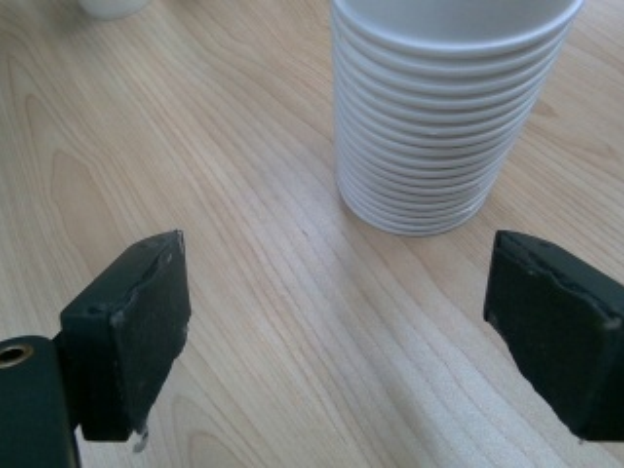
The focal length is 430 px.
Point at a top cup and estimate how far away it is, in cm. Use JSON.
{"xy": [433, 28], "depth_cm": 10.6}
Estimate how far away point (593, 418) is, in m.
0.07
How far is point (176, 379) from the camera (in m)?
0.17
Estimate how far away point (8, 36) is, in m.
0.30
